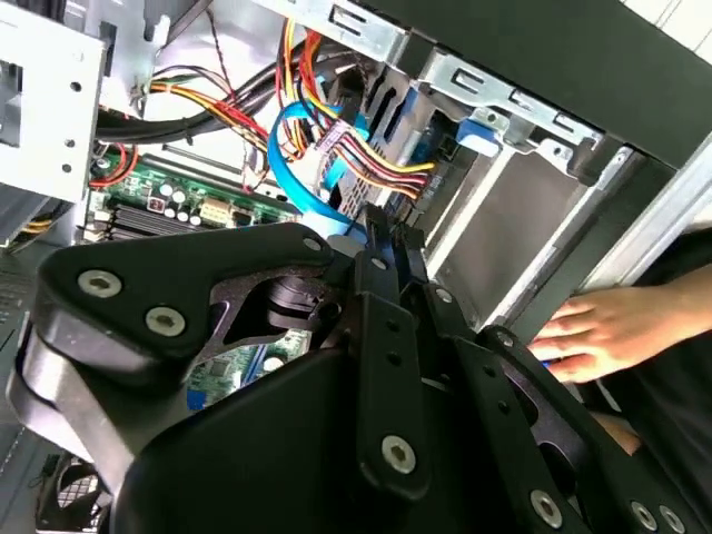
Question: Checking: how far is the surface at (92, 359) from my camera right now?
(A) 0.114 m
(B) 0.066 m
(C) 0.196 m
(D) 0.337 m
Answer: (B)

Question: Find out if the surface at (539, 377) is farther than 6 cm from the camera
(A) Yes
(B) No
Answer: (A)

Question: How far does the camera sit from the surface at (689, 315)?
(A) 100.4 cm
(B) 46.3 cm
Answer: (B)

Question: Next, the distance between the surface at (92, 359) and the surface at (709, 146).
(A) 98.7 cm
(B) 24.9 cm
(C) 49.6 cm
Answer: (C)

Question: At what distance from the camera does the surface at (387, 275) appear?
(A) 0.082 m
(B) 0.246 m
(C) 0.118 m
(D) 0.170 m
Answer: (C)

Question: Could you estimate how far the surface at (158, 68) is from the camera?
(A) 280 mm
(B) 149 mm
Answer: (A)

